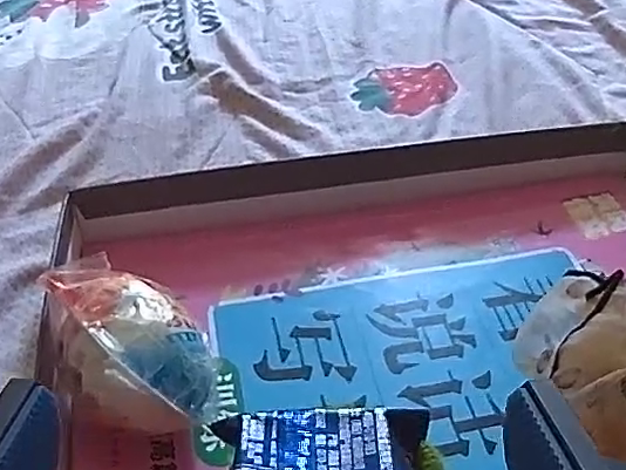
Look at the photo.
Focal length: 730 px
I'd like to know the width of the candy bag at (134, 354). -> About 4.9cm
Farther one, the candy bag at (134, 354) or the tray at (277, 253)? -> The tray
Tell me how far it is between the candy bag at (134, 354) and the tray at (277, 253). -> About 11.8cm
